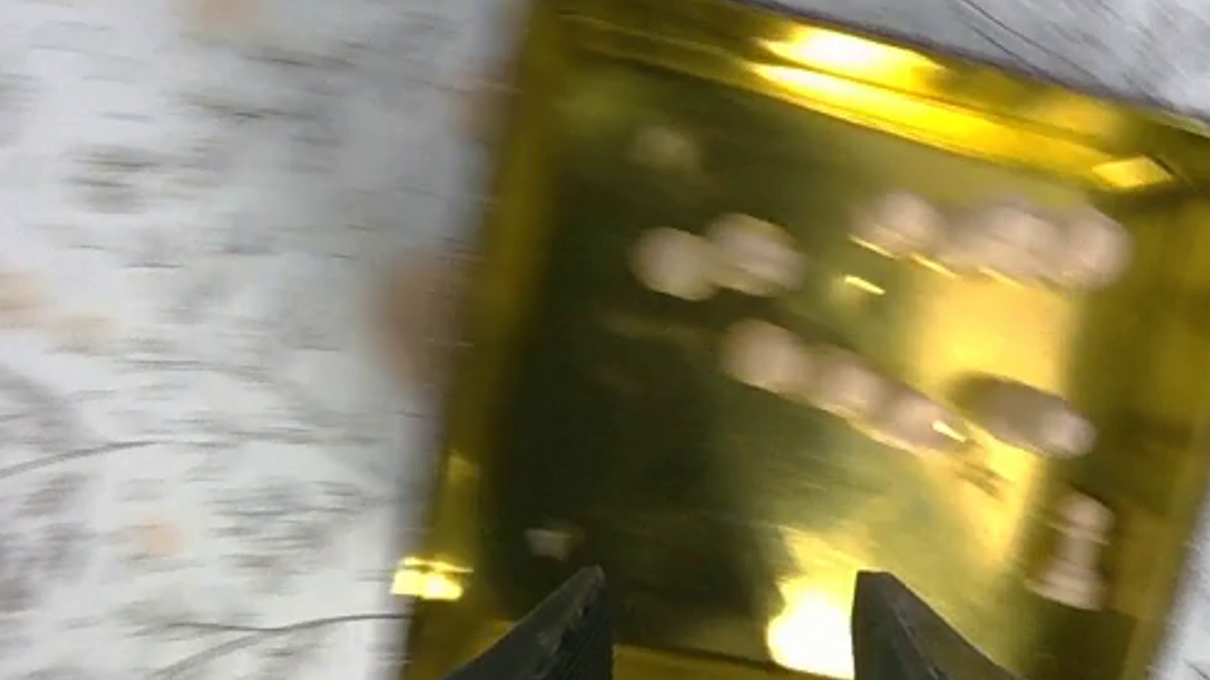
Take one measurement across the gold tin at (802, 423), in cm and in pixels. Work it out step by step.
Actual span: about 18.4 cm
Endpoints: (469, 340), (1193, 521)
Span in pixels = sqrt((1193 - 469)^2 + (521 - 340)^2) = 746 px
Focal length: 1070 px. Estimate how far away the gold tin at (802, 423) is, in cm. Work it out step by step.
Distance from the camera = focal length * actual span / span in pixels = 1070 * 18.4 / 746 = 26.4 cm
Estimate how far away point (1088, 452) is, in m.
0.281
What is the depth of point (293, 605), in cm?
27.7
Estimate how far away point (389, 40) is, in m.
0.257
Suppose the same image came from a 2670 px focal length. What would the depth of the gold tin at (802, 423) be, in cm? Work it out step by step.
Distance from the camera = focal length * actual span / span in pixels = 2670 * 18.4 / 746 = 65.9 cm
